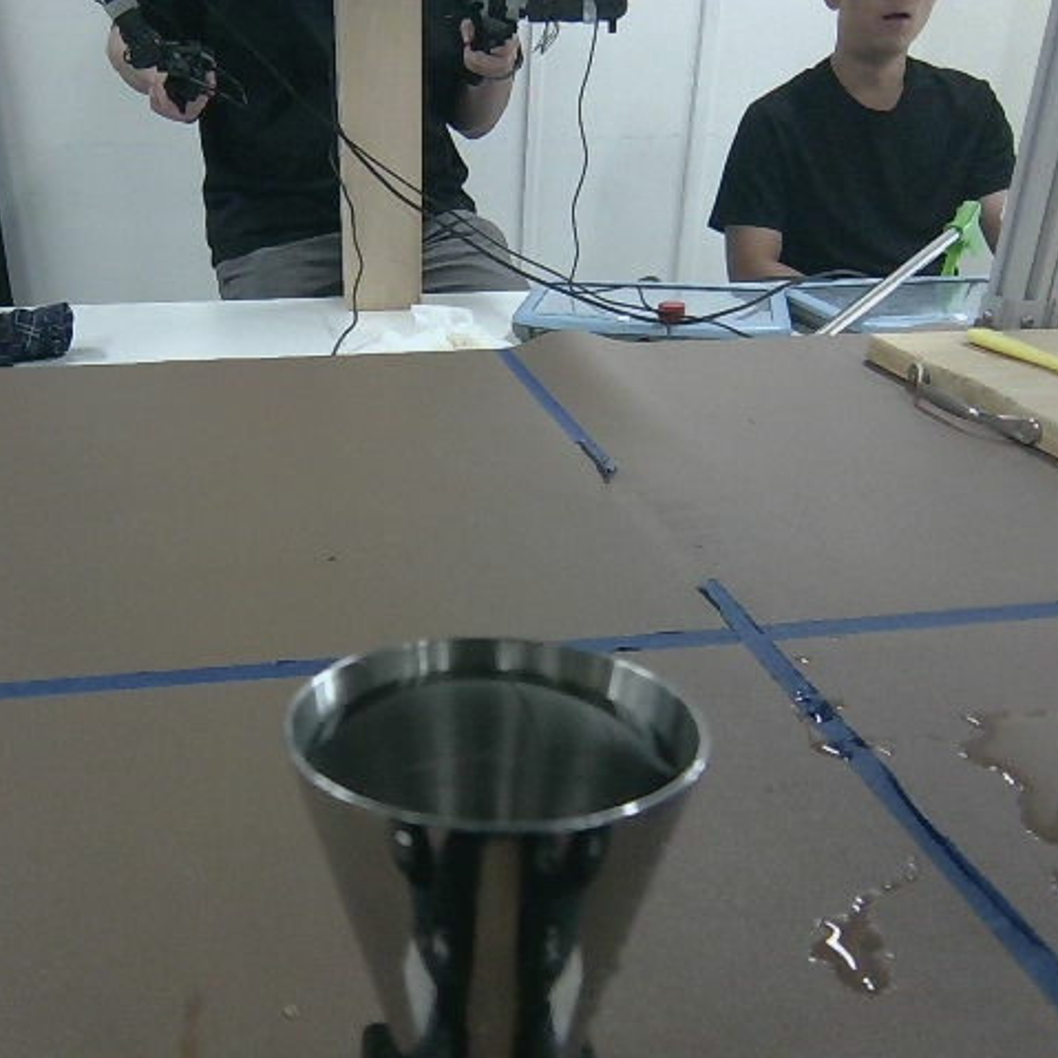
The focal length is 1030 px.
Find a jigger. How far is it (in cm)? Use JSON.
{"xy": [498, 783], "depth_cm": 18.0}
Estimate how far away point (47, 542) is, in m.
0.441
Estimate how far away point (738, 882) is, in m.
0.257
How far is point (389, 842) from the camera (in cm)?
14.1
